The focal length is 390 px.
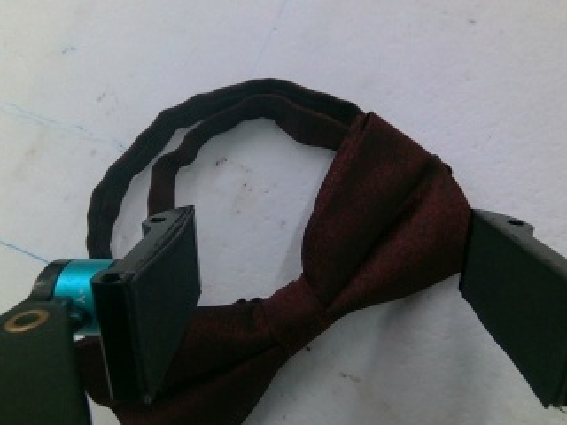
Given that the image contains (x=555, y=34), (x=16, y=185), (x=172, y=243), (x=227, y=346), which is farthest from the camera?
(x=16, y=185)

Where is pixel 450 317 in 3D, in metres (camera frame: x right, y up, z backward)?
(0.053, -0.034, -0.121)

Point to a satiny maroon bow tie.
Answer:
(376, 231)

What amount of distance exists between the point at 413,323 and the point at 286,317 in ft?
0.145

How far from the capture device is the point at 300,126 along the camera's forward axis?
0.463ft

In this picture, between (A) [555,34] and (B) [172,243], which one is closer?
(B) [172,243]

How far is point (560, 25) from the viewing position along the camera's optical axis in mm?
139

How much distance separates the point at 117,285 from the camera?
6.6cm

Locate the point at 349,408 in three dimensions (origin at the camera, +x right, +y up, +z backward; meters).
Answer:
(0.021, -0.062, -0.120)

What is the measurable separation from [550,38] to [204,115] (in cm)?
13.1

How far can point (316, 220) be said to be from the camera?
0.355ft

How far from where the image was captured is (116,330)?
0.221ft

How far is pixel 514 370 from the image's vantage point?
0.114 metres

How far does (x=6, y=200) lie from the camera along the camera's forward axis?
0.542ft

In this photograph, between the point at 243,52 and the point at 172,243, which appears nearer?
the point at 172,243

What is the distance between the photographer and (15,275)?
155mm

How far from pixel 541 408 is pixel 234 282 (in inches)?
4.02

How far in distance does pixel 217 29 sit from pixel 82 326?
140mm
